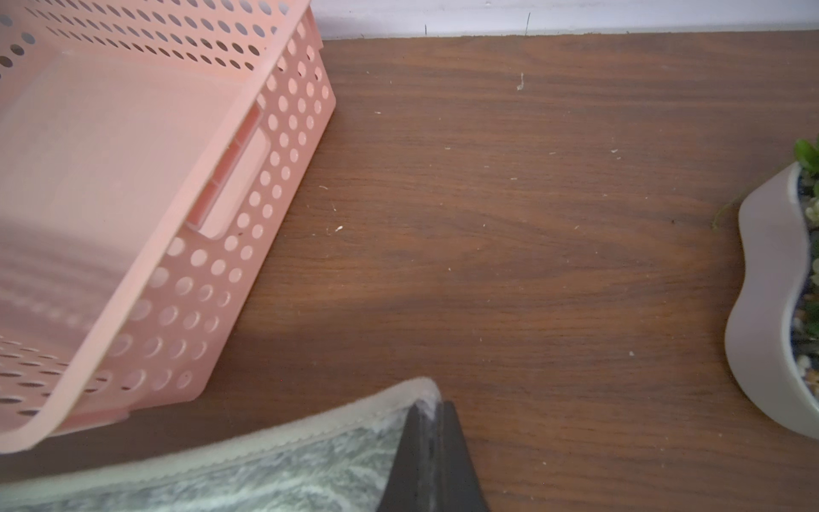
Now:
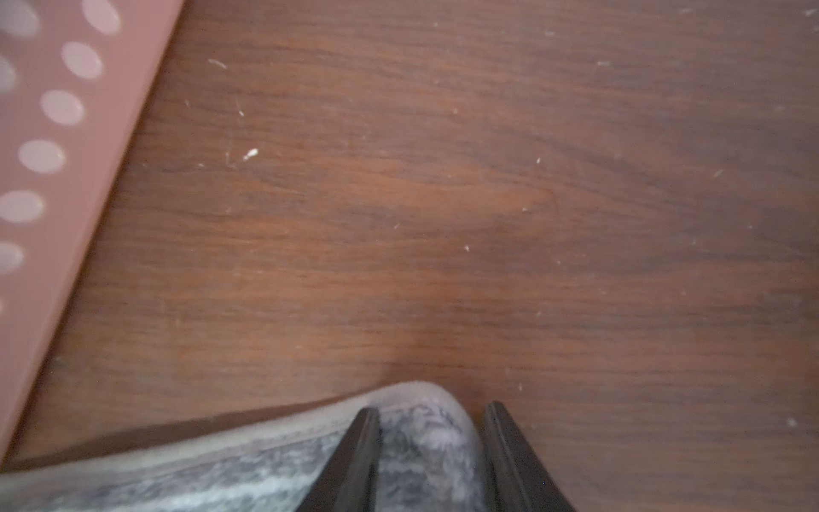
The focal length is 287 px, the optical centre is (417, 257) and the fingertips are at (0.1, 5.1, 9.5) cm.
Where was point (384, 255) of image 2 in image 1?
[407, 274]
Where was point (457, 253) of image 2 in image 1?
[444, 271]
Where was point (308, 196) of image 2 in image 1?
[367, 247]
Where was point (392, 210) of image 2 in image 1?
[410, 252]
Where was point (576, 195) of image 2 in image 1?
[504, 241]
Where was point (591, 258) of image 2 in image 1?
[514, 271]
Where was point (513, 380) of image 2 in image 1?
[477, 336]
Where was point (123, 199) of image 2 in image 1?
[273, 253]
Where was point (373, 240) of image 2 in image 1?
[400, 267]
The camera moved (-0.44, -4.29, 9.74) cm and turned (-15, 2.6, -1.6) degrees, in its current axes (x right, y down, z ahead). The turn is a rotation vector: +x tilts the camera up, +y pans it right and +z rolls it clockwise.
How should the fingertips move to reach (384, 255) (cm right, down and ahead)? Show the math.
In image 1: (407, 274)
Lens distortion: small
Without the rotation = (407, 274) rotated by (15, -2.6, 1.6) degrees = (394, 197)
Shift in y = 197 − 255 = -58 px
Pixels from centre = 197 − 257 = -60 px
Depth = (focal length × move down − pixels from centre × move ahead) / shift = (287 × (-4.29) − (-60) × 9.74) / (-58) = (-1231.23 − (-584.4)) / (-58) = -646.83 / (-58) = 11.2 cm
Right of the camera = (x − centre x) × depth / focal length = (384 − 417) × 11.2 / 287 = -1.3 cm
Down from the camera = (y − centre y) × depth / focal length = (255 − 257) × 11.2 / 287 = -0.1 cm
From the fingertips = (right, down, depth) − fingertips = (-1.3, -0.1, 11.2) − (0.1, 5.1, 9.5) = (-1.4, -5.2, 1.7) cm
If I closed now, would that point be between the fingertips? no
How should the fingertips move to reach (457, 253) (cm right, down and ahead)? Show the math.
In image 1: (444, 271)
Lens distortion: small
Without the rotation = (444, 271) rotated by (15, -2.6, 1.6) degrees = (432, 196)
Shift in y = 196 − 253 = -57 px
Pixels from centre = 196 − 257 = -61 px
Depth = (focal length × move down − pixels from centre × move ahead) / shift = (287 × (-4.29) − (-61) × 9.74) / (-57) = (-1231.23 − (-594.14)) / (-57) = -637.09 / (-57) = 11.2 cm
Right of the camera = (x − centre x) × depth / focal length = (457 − 417) × 11.2 / 287 = 1.6 cm
Down from the camera = (y − centre y) × depth / focal length = (253 − 257) × 11.2 / 287 = -0.2 cm
From the fingertips = (right, down, depth) − fingertips = (1.6, -0.2, 11.2) − (0.1, 5.1, 9.5) = (1.5, -5.3, 1.7) cm
If I closed now, would that point be between the fingertips? no
